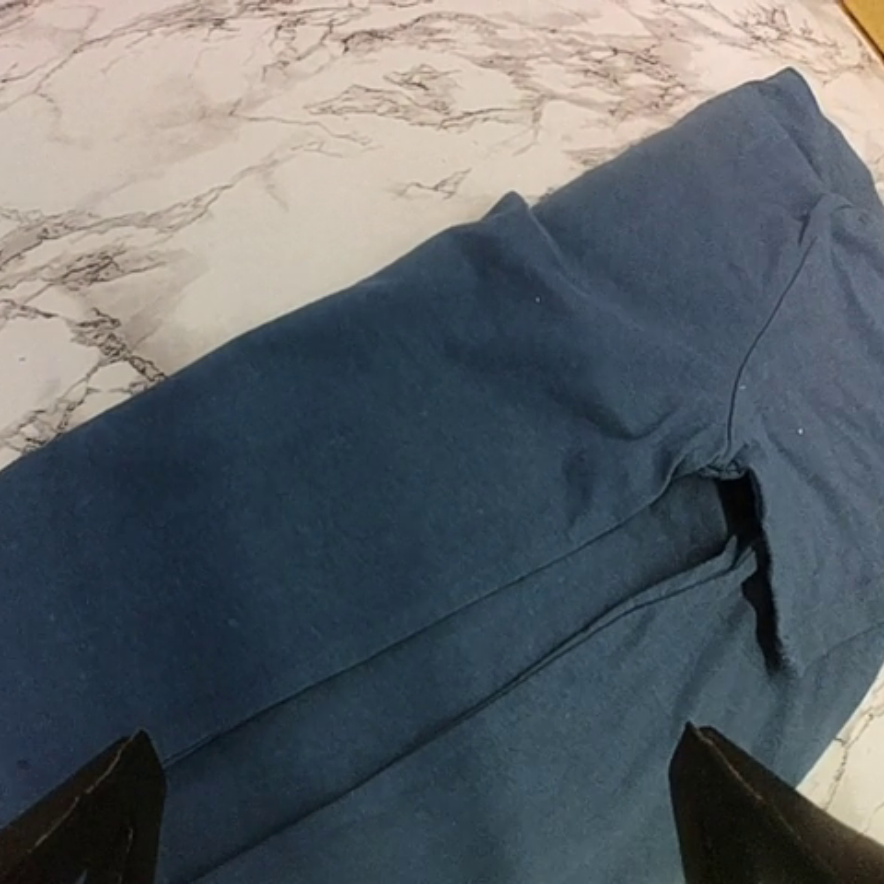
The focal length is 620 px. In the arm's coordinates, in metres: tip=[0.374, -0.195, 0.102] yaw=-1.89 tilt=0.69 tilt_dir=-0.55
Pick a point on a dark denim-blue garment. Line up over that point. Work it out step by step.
Dark denim-blue garment: at (396, 477)
Going straight down, the gripper lands at: (365, 700)
Error right in the image ≈ 0.011 m
Error up in the image ≈ 0.069 m
Image right, in the arm's axes = (cos(yaw), sin(yaw)) = (cos(-1.89), sin(-1.89)) = (-0.314, -0.949)
Image up, in the arm's axes = (-sin(yaw), cos(yaw)) = (0.949, -0.314)
Move = error right × image right + error up × image up = 0.011 × (-0.314, -0.949) + 0.069 × (0.949, -0.314) = (0.062, -0.032) m
New position = tip + move = (0.374, -0.195) + (0.062, -0.032) = (0.436, -0.227) m
Length of the move = √(0.062² + (-0.032)²) = 0.070 m
Lined up before the move (within 0.02 m)? 0.070 ≥ 0.02, so no
